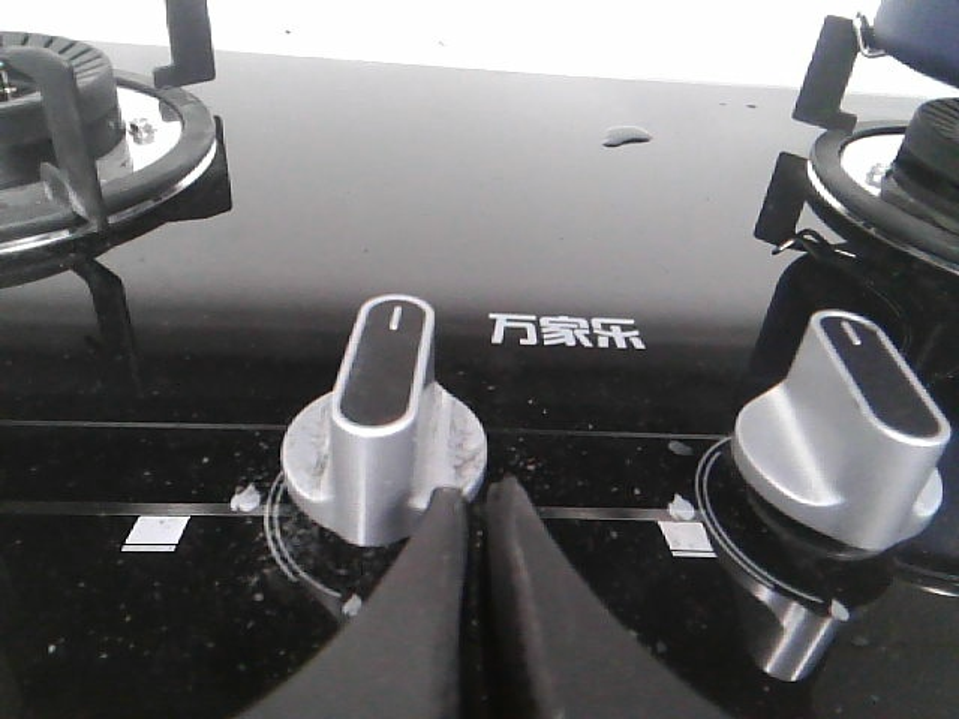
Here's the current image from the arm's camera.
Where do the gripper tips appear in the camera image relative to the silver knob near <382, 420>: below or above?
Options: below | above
below
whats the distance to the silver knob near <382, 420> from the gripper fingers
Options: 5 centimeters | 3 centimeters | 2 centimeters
3 centimeters
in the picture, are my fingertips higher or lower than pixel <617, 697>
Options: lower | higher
higher
